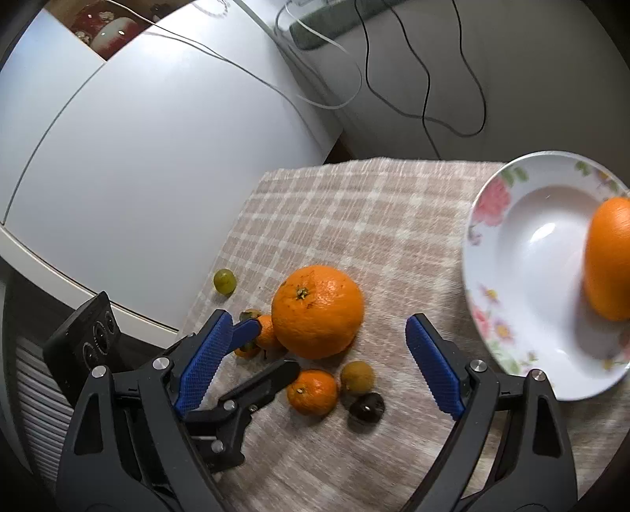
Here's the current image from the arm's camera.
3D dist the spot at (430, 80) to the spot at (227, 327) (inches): 19.5
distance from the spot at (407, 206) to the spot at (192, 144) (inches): 14.1
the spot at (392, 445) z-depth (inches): 4.9
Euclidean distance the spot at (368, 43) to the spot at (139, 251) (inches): 21.5
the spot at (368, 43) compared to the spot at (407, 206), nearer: spot at (407, 206)
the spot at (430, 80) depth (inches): 13.3
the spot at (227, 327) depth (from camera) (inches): 4.2
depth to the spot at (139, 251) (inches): 12.6
